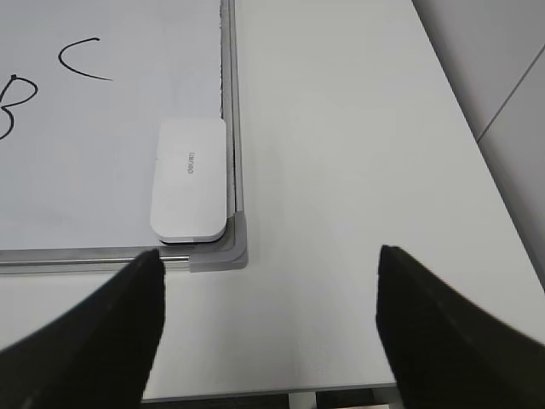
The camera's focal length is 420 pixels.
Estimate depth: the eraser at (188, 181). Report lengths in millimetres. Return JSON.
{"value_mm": 346}

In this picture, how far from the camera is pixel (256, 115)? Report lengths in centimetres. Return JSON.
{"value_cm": 44.4}

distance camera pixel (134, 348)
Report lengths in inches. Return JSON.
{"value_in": 3.7}

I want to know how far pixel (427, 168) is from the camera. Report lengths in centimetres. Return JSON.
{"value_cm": 42.2}

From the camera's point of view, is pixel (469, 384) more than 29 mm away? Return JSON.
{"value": true}

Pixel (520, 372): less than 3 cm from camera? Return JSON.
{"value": false}

